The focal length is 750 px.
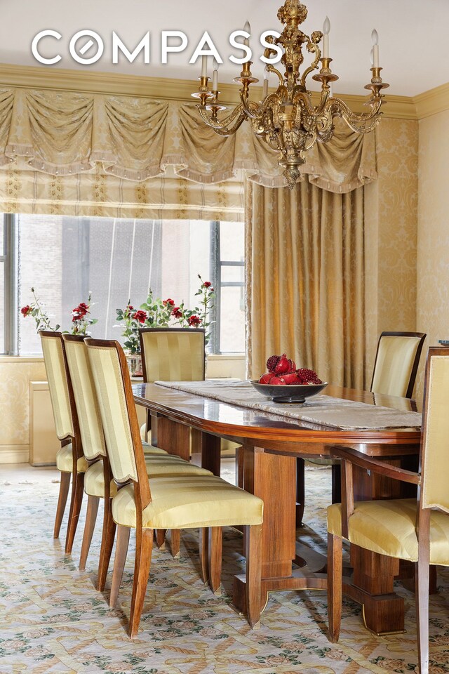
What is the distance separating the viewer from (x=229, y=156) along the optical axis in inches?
218

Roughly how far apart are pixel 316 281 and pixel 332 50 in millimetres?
1751

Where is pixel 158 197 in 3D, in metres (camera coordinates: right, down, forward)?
(-0.52, -1.09, 5.85)

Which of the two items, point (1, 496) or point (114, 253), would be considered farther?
point (114, 253)

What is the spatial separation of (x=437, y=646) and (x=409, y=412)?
86cm

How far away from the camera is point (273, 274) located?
5824 mm

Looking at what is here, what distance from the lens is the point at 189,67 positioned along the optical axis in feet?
17.0

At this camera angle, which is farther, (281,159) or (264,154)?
(264,154)

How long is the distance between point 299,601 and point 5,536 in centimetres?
166

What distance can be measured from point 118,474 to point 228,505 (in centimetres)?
41

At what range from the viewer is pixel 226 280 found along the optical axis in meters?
6.30

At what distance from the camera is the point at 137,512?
102 inches

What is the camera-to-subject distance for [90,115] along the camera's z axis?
5262mm

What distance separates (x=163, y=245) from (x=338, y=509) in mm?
3956

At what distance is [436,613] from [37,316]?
3.98 meters

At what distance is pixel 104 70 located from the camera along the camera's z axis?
17.1ft

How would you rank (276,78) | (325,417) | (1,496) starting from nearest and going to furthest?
(325,417) → (1,496) → (276,78)

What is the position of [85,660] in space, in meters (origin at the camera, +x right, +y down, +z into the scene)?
(-0.44, 1.03, 2.39)

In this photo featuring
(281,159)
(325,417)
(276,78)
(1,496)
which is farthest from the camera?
(276,78)

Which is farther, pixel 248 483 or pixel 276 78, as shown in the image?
pixel 276 78

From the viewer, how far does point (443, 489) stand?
7.36ft

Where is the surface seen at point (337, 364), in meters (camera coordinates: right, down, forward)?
(0.88, 0.22, 5.87)

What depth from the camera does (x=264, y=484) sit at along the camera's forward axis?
109 inches
